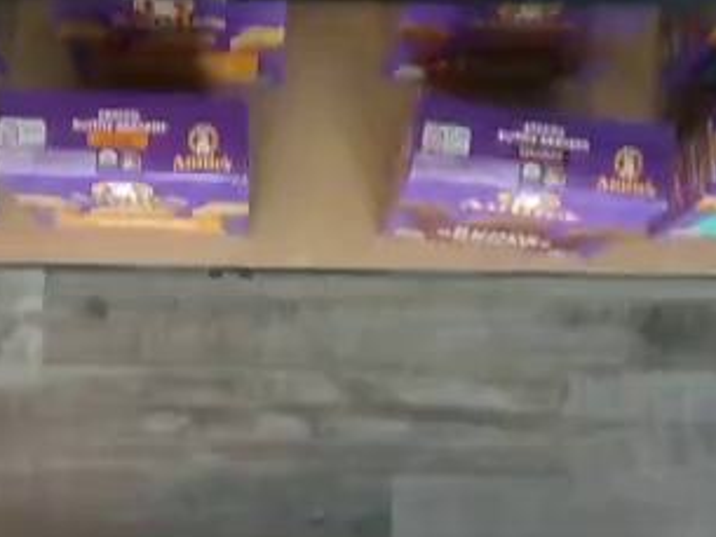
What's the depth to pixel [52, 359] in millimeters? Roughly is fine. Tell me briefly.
It's roughly 994 mm from the lens.
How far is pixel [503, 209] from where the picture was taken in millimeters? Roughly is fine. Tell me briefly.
Roughly 820 mm from the viewpoint.
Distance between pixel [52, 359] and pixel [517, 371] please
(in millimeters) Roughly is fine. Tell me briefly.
I get 331 mm.
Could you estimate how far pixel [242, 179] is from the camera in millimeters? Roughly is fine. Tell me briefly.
750 mm.
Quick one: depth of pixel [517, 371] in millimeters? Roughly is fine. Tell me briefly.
That's 1016 mm.
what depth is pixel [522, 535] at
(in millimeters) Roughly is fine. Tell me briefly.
About 1003 mm.
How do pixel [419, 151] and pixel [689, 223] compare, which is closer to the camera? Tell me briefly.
The closer one is pixel [419, 151].
